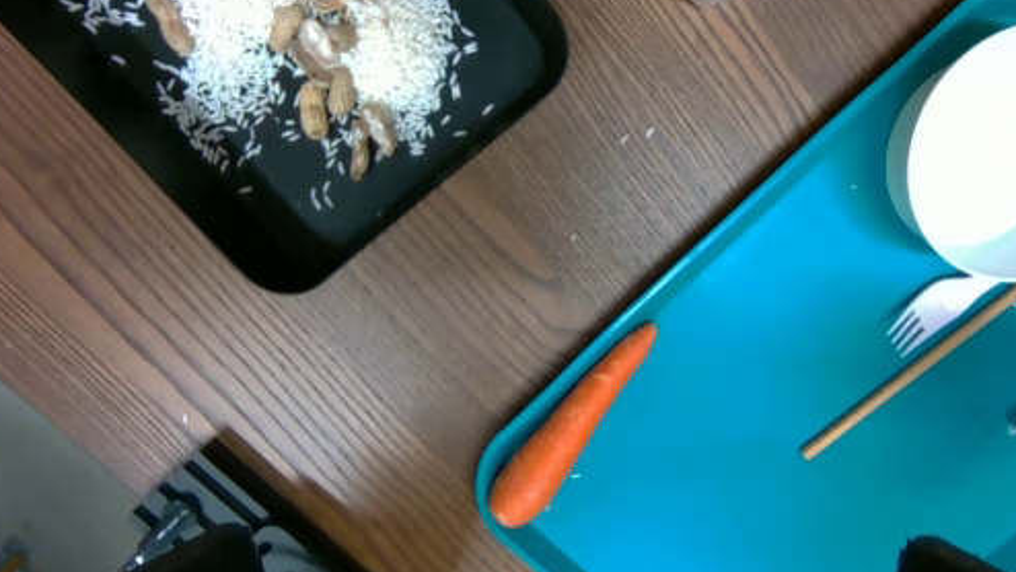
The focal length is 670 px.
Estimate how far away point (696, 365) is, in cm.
37.5
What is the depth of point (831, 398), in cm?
38.6
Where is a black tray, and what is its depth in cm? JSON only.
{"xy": [282, 239], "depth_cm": 34.2}
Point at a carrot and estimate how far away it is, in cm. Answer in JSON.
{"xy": [533, 476], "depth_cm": 35.9}
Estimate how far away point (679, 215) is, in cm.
35.4
